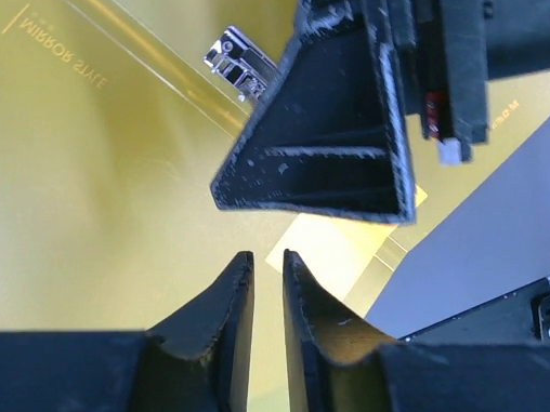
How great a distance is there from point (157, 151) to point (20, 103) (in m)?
0.082

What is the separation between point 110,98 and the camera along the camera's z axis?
0.253 metres

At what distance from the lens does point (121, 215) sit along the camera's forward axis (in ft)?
0.870

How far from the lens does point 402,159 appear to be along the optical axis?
0.125 metres

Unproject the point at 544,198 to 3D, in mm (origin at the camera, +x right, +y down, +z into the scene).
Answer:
(235, -7, 372)

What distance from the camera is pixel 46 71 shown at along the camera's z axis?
24.0 centimetres

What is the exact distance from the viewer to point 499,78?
0.146 m

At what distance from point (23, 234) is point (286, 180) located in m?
0.183

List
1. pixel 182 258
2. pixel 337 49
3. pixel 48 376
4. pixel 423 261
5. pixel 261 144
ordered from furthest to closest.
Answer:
pixel 423 261, pixel 182 258, pixel 261 144, pixel 337 49, pixel 48 376

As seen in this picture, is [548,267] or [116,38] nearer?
[116,38]

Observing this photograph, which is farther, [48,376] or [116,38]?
[116,38]

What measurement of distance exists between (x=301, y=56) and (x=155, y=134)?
156mm

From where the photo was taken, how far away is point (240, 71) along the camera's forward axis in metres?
0.272

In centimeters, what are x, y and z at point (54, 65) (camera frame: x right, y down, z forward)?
(-12.8, -8.2, 24.1)

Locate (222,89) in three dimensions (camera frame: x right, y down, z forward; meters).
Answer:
(-0.034, -0.075, 0.272)

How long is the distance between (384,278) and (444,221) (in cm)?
6.8

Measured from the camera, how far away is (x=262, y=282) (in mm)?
302

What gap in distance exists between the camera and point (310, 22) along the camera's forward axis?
0.122m

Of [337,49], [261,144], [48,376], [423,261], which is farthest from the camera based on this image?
[423,261]

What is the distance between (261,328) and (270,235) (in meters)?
0.069

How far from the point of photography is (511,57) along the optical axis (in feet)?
0.439

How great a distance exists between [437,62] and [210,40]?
160mm
